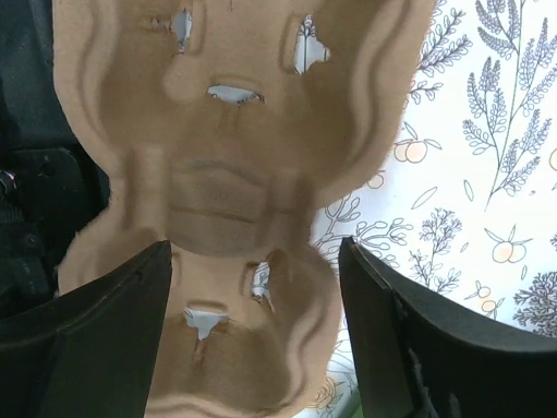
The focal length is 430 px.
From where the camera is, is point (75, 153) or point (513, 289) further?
point (513, 289)

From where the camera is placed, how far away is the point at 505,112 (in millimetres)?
171

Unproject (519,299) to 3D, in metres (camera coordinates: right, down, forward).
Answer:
(0.115, 0.043, 0.210)

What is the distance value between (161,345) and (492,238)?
0.157 m

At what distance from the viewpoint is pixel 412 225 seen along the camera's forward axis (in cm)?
19.4

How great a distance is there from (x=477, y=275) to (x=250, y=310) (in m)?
0.108

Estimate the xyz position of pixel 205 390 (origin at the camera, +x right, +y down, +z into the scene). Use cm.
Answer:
(-3.3, 8.0, 19.1)

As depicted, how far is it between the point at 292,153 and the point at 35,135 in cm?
11.4

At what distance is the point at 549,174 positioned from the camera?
0.182m

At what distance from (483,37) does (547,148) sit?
0.055 m

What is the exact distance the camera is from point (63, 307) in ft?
0.283

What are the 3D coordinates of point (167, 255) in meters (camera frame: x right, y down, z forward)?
(-0.037, 0.015, 0.140)

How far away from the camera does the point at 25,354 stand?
56 mm

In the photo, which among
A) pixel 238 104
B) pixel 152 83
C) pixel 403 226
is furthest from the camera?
pixel 403 226

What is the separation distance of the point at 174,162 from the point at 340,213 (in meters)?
0.081

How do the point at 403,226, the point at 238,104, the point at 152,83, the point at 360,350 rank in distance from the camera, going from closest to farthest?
the point at 360,350 → the point at 152,83 → the point at 238,104 → the point at 403,226

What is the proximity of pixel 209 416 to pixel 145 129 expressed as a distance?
0.126 meters

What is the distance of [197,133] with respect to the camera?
15.3 cm

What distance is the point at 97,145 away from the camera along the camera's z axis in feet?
0.436

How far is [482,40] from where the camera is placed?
159 millimetres

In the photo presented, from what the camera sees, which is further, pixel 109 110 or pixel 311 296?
pixel 311 296

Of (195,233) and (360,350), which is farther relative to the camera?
(195,233)

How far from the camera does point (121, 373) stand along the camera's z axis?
0.313 ft
